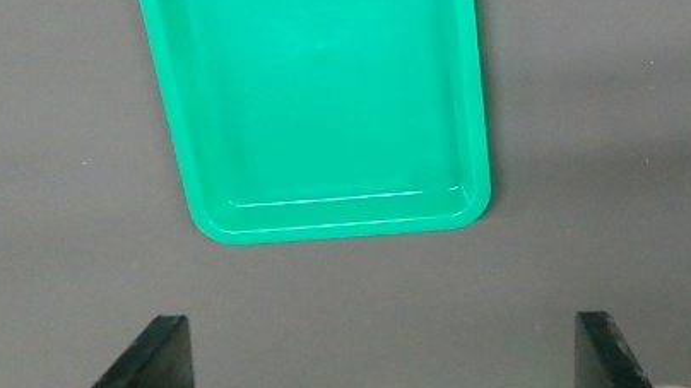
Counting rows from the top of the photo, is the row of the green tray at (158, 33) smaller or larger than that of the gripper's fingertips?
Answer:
smaller
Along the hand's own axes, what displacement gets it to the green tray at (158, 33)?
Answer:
210 millimetres left, 90 millimetres up, 384 millimetres forward
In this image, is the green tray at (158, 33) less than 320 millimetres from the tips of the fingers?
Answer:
no
